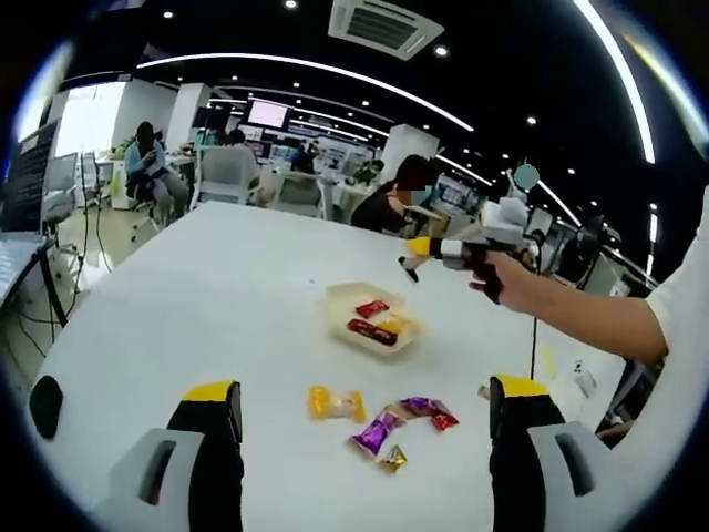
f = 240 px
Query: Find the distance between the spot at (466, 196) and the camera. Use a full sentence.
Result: The picture puts the spot at (466, 196) at a depth of 499 cm.
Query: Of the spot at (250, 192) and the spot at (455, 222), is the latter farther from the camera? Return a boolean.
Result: true
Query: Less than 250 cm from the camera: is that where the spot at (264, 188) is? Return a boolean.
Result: true
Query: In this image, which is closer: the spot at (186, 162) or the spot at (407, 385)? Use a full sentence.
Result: From the camera's viewpoint, the closer of the spot at (186, 162) and the spot at (407, 385) is the spot at (407, 385).
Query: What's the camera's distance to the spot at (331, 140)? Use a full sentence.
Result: The distance from the camera to the spot at (331, 140) is 557 cm.
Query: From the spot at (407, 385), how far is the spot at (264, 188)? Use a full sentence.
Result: The spot at (264, 188) lies at a distance from the spot at (407, 385) of about 194 cm.
